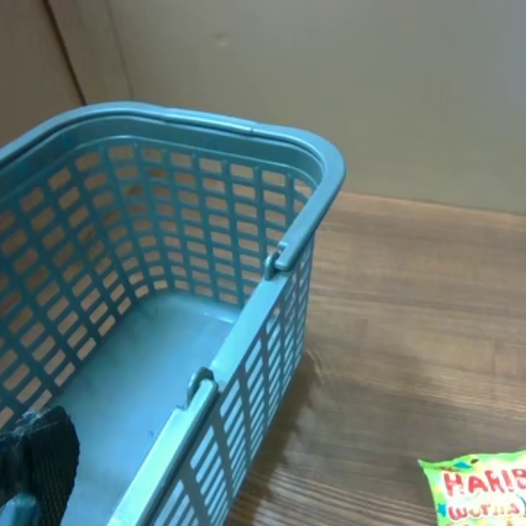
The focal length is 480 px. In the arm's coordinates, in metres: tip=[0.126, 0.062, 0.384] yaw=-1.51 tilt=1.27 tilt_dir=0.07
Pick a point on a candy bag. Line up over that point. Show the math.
Candy bag: at (504, 488)
Going straight down, the gripper lands: below the image
Error right in the image ≈ 0.166 m
Error up in the image ≈ 0.128 m
Image right, in the arm's axes = (cos(yaw), sin(yaw)) = (cos(-1.51), sin(-1.51)) = (0.061, -0.998)
Image up, in the arm's axes = (-sin(yaw), cos(yaw)) = (0.998, 0.061)
Move = error right · image right + error up · image up = 0.166 · (0.061, -0.998) + 0.128 · (0.998, 0.061) = (0.138, -0.158) m
Goal = tip + move = (0.126, 0.062) + (0.138, -0.158) = (0.264, -0.096) m
Length of the move = √(0.138² + (-0.158)²) = 0.210 m
Lined up before the move (within 0.02 m)? 0.210 ≥ 0.02, so no
